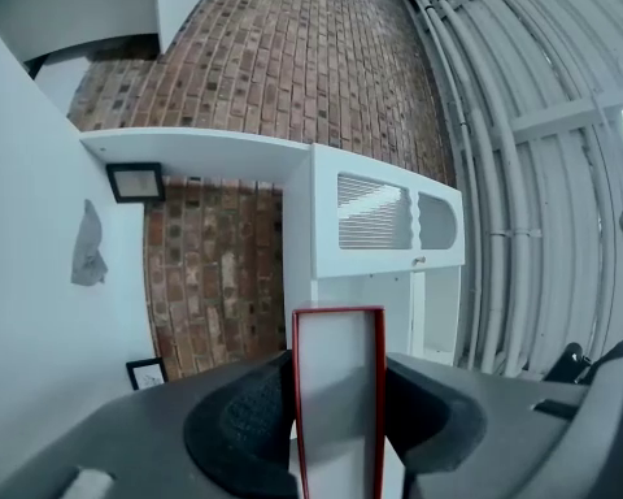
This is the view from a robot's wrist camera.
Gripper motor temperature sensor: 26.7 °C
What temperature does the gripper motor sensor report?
26.7 °C

Please tell me the depth of the book located at 340,368 as seen from the camera. Use meters. Use a full sentence.
The z-distance from the camera to the book located at 340,368 is 0.075 meters.

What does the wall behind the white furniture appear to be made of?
Brick

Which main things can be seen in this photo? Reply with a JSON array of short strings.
["brick wall", "white cabinet", "pipes", "black picture frames", "grey cloth", "red-edged object", "gripper fingers"]

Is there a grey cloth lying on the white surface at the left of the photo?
Yes, a grey cloth is lying there.

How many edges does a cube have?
12 edges

